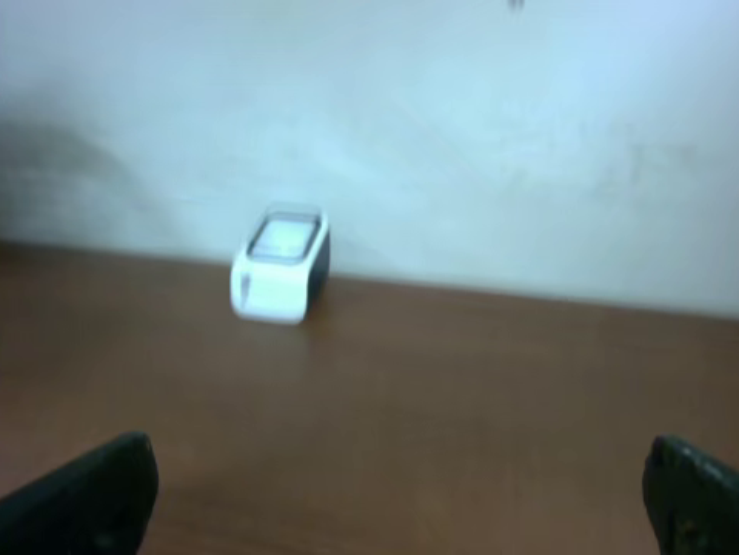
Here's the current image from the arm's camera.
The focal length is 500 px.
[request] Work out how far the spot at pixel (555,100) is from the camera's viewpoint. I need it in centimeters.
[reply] 53.9 cm.
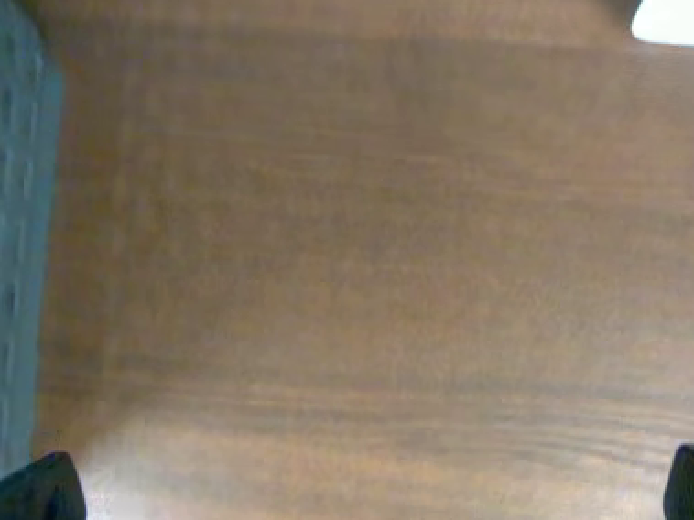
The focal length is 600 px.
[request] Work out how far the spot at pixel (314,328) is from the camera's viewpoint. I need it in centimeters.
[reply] 39.5 cm.
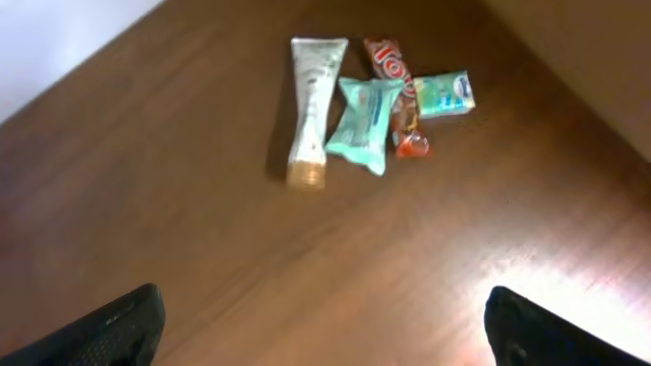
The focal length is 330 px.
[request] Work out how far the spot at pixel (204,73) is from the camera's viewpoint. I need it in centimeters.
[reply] 47.9 cm.
